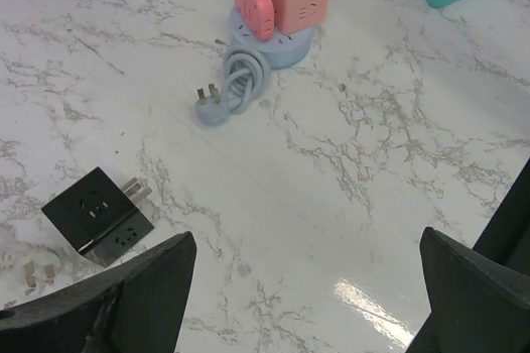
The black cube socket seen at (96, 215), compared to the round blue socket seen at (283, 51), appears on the left side in the image.
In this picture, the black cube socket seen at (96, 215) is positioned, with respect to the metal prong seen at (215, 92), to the left.
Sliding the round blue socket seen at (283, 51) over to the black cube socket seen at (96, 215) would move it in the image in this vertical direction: down.
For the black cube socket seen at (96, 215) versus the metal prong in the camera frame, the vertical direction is down.
